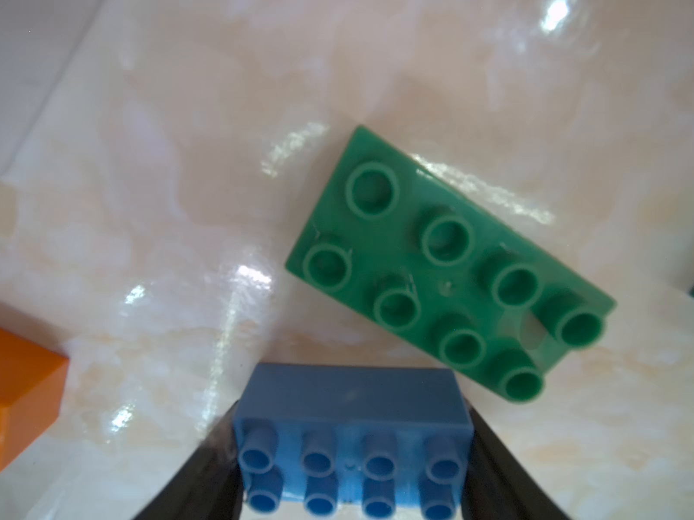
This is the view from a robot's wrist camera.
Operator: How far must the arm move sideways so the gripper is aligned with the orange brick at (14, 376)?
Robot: 10.2 centimeters left.
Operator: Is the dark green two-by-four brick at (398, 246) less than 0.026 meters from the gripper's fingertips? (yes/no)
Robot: No.
